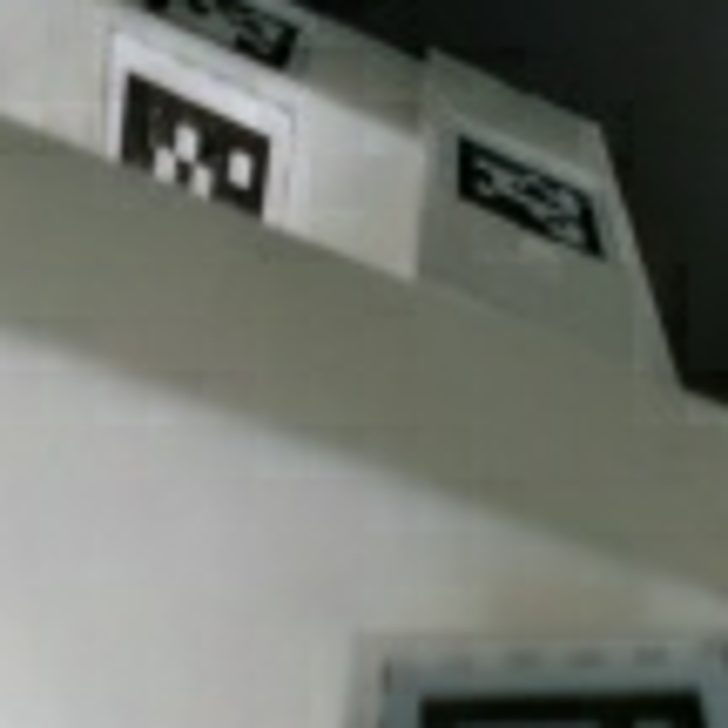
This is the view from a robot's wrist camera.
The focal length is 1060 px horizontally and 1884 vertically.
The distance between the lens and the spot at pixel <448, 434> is 0.095 metres.
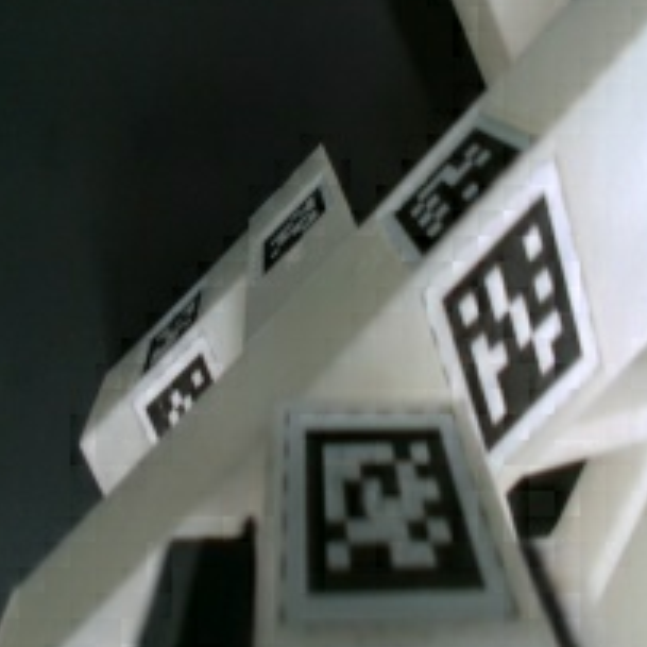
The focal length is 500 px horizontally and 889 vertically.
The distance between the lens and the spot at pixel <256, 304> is 0.122 metres.
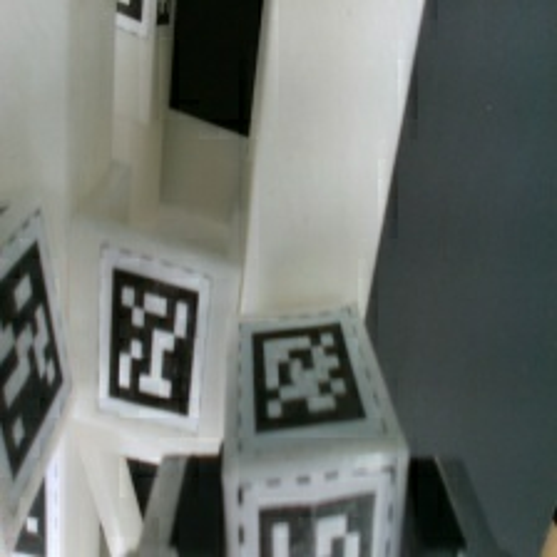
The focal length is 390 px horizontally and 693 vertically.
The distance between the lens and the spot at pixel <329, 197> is 0.107 metres.
